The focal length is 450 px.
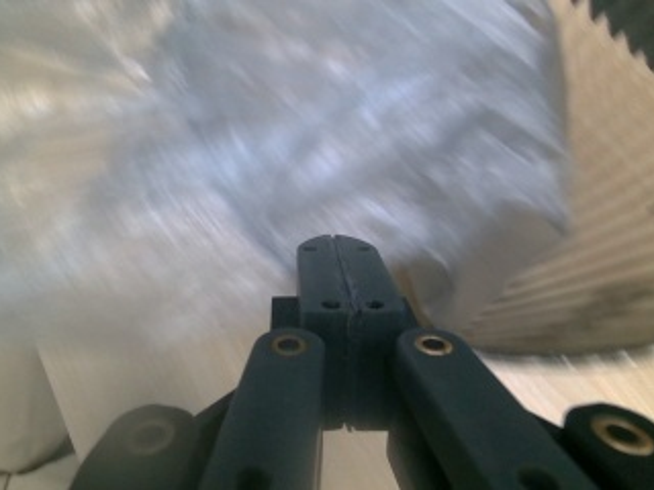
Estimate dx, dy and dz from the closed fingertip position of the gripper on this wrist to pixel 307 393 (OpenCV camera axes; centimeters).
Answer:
(-0.3, 1.4, -5.1)

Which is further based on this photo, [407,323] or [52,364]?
[52,364]

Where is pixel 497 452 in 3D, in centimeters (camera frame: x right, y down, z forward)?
(1.9, 2.4, 5.2)

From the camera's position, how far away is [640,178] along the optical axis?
0.40 metres

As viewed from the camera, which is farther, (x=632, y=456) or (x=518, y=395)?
(x=518, y=395)

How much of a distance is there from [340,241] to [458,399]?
0.09m

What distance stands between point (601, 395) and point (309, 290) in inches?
13.63

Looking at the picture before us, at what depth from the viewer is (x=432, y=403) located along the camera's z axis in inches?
2.42

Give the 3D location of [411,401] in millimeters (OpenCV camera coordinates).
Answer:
(13, 23, 67)

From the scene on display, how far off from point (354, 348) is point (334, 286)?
0.01 meters

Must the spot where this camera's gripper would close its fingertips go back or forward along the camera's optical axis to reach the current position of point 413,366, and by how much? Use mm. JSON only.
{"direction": "back", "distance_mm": 43}

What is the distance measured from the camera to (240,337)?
1.169 ft

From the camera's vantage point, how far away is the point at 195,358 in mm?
354

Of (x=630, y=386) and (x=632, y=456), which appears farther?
(x=630, y=386)

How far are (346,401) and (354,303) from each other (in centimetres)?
1.8

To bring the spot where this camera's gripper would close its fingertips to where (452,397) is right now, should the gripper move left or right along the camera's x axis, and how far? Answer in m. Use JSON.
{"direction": "right", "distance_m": 0.017}

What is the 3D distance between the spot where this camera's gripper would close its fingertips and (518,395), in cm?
29.6

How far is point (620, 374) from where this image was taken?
0.35 m

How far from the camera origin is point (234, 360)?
0.35 meters

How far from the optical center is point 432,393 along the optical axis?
0.06 meters

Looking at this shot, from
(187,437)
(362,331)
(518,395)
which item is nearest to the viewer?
(187,437)

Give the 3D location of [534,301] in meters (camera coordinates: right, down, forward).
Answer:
(0.164, 0.045, 0.364)

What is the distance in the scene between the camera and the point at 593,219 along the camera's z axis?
0.39 metres

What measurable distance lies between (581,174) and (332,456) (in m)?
0.32

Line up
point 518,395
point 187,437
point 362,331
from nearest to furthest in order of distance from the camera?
point 187,437 → point 362,331 → point 518,395

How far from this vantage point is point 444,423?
0.06 metres

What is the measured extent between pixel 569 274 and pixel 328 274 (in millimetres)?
333
